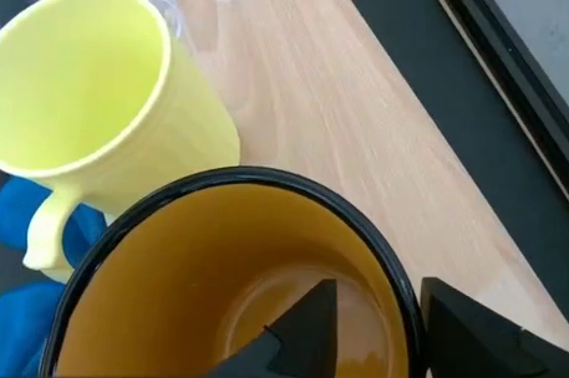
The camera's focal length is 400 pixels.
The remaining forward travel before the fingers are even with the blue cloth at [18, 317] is 5.3 inches.
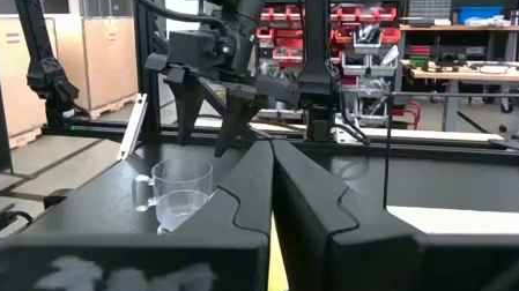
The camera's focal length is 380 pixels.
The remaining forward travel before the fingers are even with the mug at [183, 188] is 11.8 inches.
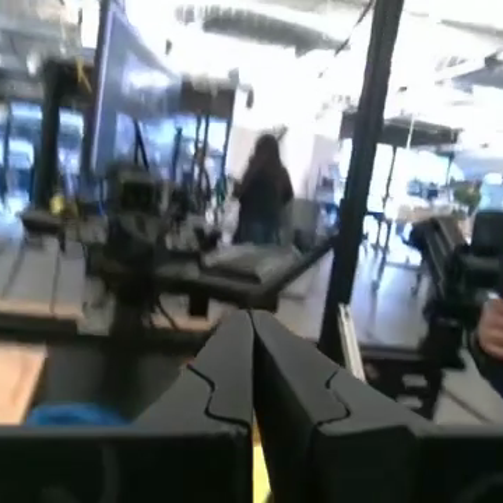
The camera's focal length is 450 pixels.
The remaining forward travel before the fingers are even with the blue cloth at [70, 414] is 10.5 inches.
